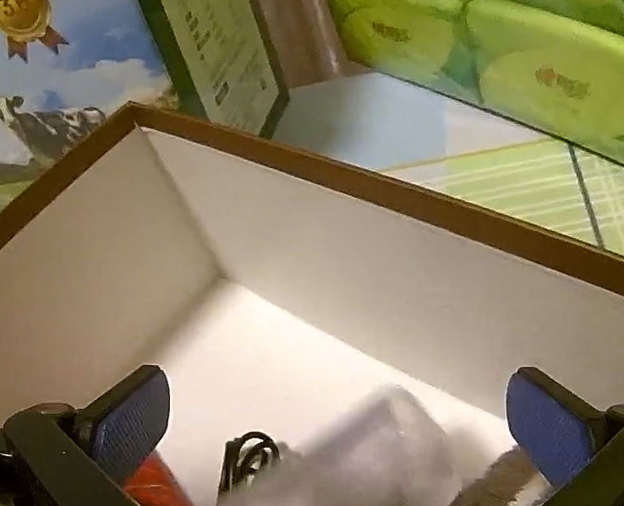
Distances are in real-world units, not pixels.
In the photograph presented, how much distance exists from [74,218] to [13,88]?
123 mm

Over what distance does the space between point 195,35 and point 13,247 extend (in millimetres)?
149

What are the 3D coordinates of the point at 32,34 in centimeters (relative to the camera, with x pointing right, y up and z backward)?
(-14.7, 11.2, -29.4)

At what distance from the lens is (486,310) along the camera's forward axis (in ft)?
0.637

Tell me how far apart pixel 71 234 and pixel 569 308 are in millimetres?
202

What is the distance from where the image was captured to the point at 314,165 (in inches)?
8.13

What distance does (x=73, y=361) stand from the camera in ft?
0.933

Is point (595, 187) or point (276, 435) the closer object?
point (276, 435)

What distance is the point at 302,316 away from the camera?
306 mm

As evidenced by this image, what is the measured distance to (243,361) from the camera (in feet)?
0.994

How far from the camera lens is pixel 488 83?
1.169ft

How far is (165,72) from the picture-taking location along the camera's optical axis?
0.976 feet

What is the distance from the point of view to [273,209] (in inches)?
9.59

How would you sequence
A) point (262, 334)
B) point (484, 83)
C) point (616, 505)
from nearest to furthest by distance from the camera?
point (616, 505) → point (262, 334) → point (484, 83)

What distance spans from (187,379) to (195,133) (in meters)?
0.126

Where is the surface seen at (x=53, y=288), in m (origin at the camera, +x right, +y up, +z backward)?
(-0.114, -0.016, -0.264)

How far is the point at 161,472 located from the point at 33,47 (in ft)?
0.733

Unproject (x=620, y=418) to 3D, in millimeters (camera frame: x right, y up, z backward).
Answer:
(50, -28, -92)

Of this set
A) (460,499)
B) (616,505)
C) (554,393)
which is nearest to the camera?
(616,505)

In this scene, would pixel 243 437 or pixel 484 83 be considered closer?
pixel 243 437

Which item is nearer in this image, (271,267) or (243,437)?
(243,437)

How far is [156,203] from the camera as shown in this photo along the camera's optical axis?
0.960 ft

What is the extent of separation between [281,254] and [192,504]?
11.6 centimetres
